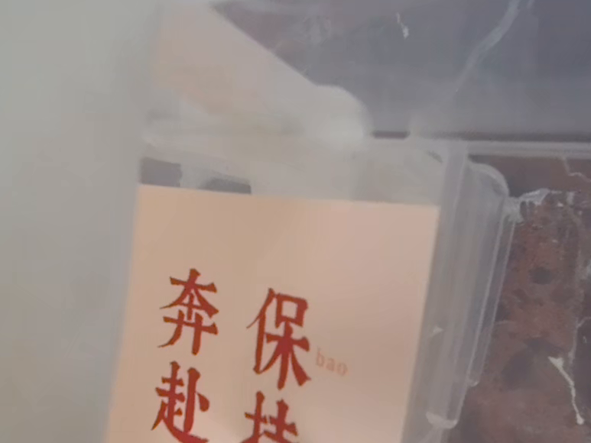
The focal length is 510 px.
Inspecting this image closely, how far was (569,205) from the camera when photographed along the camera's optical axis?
0.218m

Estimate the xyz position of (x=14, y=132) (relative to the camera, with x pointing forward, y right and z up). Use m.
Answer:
(0.049, -0.027, 0.008)

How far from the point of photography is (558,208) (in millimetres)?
220

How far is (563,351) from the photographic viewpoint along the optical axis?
0.212m

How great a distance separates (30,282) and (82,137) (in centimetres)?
1.6

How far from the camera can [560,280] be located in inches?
8.52

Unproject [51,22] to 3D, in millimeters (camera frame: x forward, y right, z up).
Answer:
(52, -24, 18)

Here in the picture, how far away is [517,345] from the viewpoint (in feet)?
0.723

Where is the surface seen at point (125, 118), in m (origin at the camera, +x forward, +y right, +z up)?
(0.062, -0.020, 0.011)

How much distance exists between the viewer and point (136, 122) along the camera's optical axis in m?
0.063

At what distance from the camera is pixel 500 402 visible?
22.1 cm

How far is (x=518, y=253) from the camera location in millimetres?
225

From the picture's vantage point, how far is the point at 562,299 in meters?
0.215

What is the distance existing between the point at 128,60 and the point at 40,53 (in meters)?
0.012
